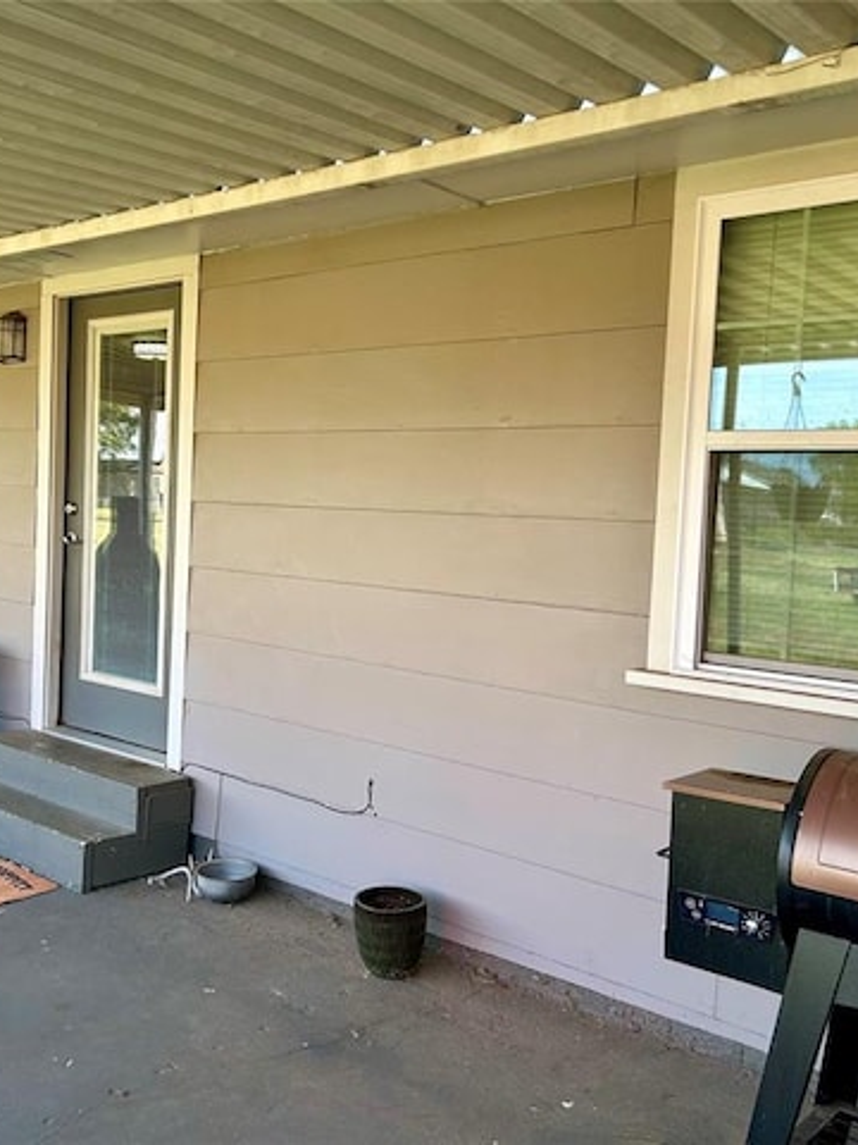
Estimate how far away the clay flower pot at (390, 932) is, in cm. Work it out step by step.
Endpoints: (390, 885), (390, 979)
Physical span ~ 28.2 cm
Span in pixels = 979 - 885 = 94 px
Focal length ~ 1080 px
Distance = focal length * physical span / span in pixels = 1080 * 28.2 / 94 = 324.0 cm
